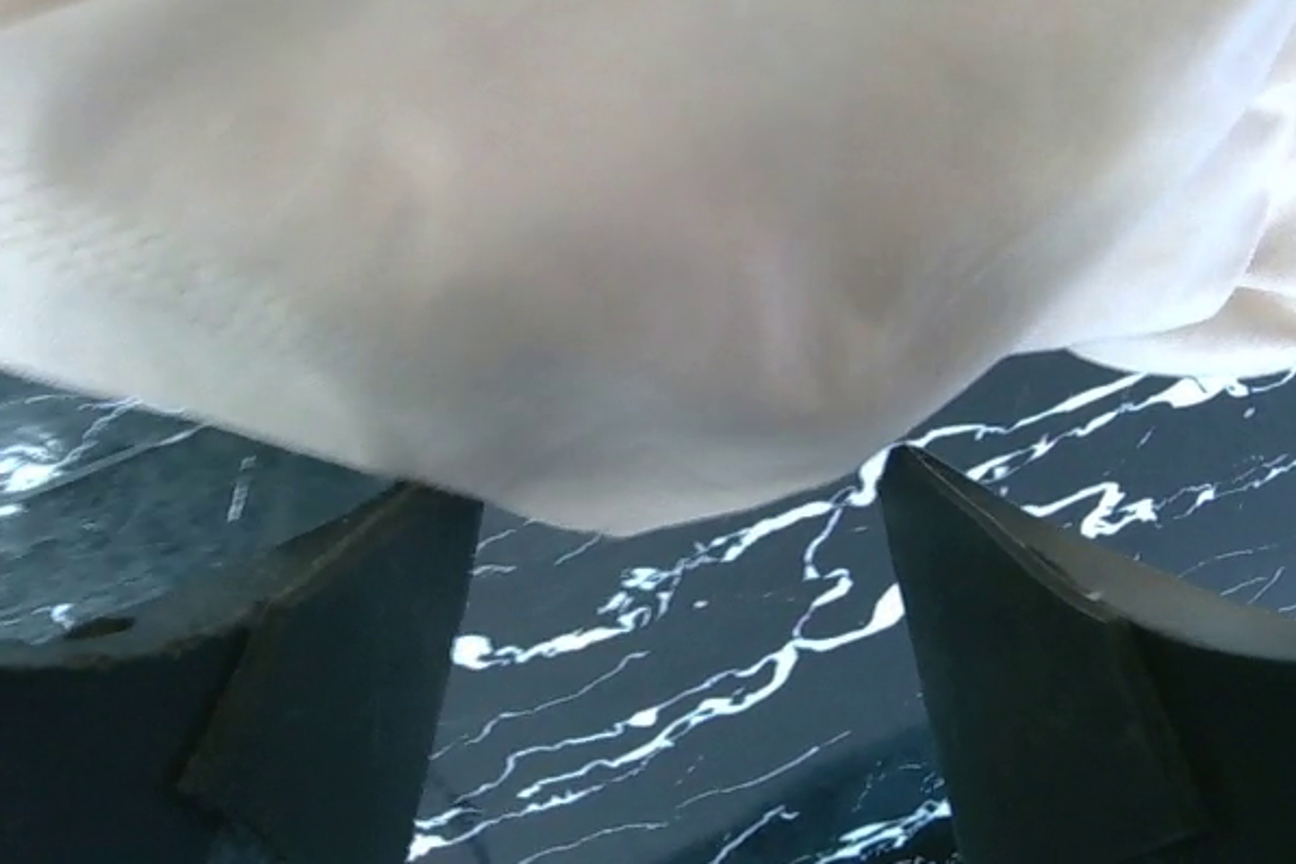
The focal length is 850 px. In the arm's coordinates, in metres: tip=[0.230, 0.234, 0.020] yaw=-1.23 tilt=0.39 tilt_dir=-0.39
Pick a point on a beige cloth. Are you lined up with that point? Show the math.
Beige cloth: at (589, 174)
Going straight down, the gripper lands at: (671, 463)
Offset right in the image ≈ -0.011 m
Offset up in the image ≈ 0.055 m
Image right, in the arm's axes = (cos(yaw), sin(yaw)) = (cos(-1.23), sin(-1.23)) = (0.334, -0.942)
Image up, in the arm's axes = (-sin(yaw), cos(yaw)) = (0.942, 0.334)
Move = offset right · image right + offset up · image up = -0.011 · (0.334, -0.942) + 0.055 · (0.942, 0.334) = (0.048, 0.029) m
Goal = tip + move = (0.230, 0.234) + (0.048, 0.029) = (0.278, 0.263) m
Length of the move = √(0.048² + 0.029²) = 0.056 m
Lined up (within 0.02 m)? 0.056 ≥ 0.02, so no
